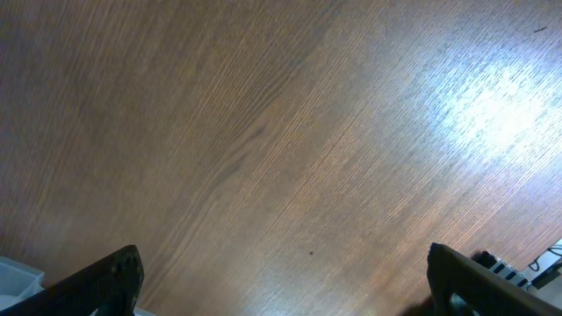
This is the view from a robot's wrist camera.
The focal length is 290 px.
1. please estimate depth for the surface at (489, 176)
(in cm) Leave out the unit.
31.8
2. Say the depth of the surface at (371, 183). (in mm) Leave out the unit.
325
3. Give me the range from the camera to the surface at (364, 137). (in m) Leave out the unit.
0.307
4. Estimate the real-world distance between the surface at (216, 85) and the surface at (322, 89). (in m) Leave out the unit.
0.109
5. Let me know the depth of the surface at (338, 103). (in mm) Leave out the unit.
295
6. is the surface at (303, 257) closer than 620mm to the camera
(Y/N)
Y
